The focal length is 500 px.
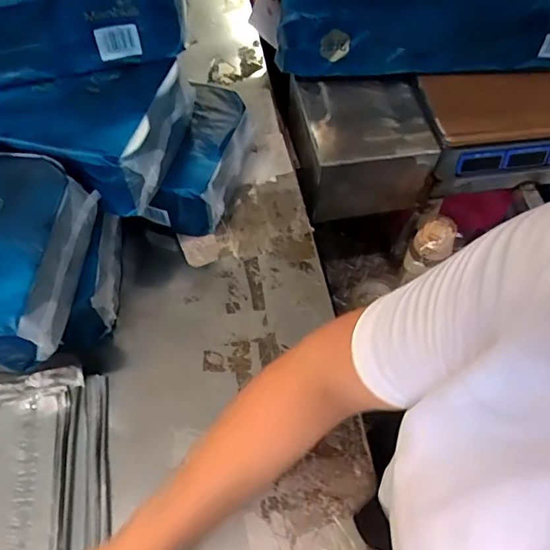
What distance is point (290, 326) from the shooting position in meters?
0.70

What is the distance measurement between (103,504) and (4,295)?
26.4cm

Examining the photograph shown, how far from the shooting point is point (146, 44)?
0.63 m

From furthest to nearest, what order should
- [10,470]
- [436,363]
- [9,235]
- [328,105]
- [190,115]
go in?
[328,105] > [190,115] > [10,470] > [9,235] > [436,363]

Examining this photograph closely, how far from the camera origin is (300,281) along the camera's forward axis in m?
0.74

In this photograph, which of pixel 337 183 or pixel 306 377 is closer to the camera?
pixel 306 377

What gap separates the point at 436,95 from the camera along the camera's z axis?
894 mm

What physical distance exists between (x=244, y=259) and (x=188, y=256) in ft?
0.28

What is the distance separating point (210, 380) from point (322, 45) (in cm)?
55.1

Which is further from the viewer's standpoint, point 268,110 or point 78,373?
point 268,110

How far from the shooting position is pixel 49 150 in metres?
0.57

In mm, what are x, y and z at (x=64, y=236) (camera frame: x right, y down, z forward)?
(-234, -43, 556)

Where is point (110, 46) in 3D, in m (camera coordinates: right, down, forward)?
(-0.204, -0.283, 0.619)

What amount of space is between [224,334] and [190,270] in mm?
121

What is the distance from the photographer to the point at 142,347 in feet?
2.25

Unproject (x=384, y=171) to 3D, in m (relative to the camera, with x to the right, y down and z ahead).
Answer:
(0.182, -0.172, 0.826)

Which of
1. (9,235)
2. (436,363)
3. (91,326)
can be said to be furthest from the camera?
(91,326)

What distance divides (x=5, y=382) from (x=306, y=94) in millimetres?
618

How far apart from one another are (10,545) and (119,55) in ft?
1.93

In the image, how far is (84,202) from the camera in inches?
23.45

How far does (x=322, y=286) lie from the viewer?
739mm

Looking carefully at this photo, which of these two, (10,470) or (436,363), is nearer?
(436,363)

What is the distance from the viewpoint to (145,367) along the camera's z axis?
26.68 inches
